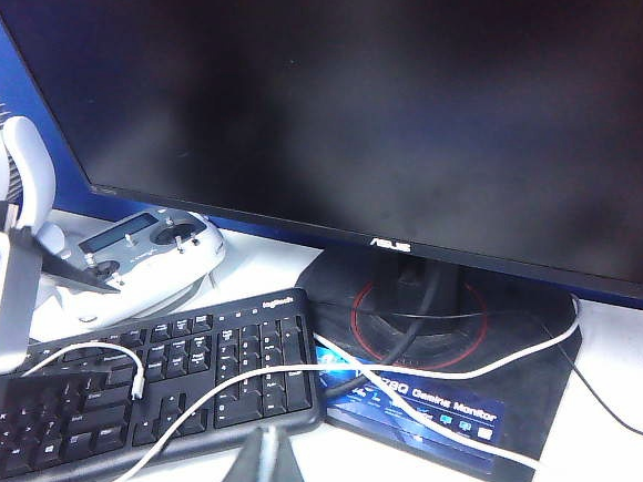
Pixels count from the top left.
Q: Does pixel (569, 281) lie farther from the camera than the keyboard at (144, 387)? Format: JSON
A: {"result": false}
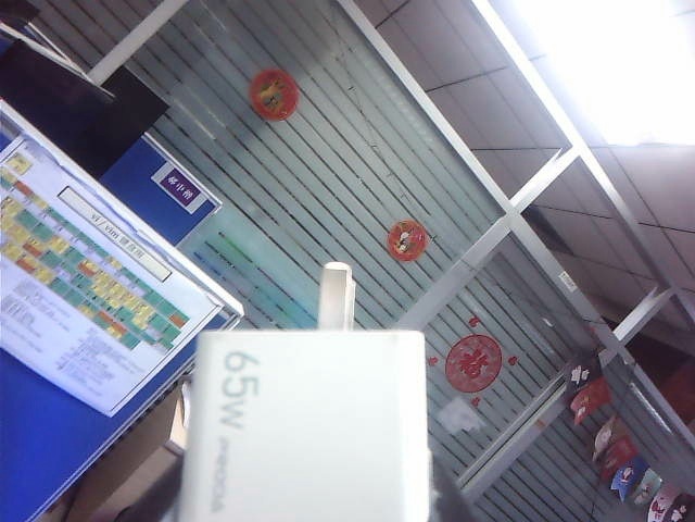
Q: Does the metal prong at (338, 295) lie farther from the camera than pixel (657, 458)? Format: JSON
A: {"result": false}
